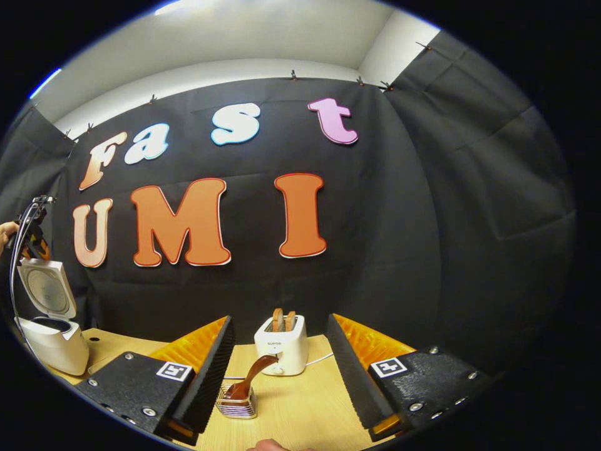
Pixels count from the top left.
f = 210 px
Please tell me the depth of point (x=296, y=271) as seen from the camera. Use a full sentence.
Measured from the camera, point (x=296, y=271) is 632mm away.
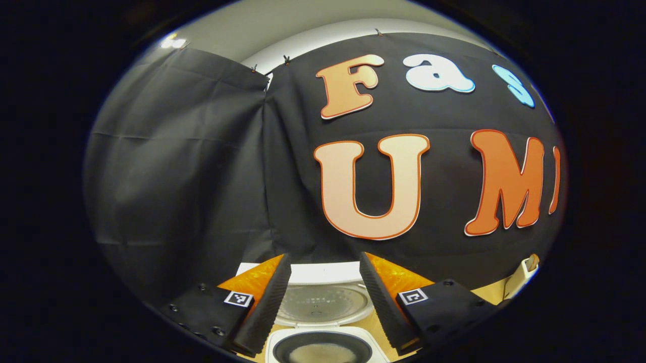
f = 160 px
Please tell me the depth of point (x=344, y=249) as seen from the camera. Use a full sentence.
Measured from the camera, point (x=344, y=249) is 480mm away.
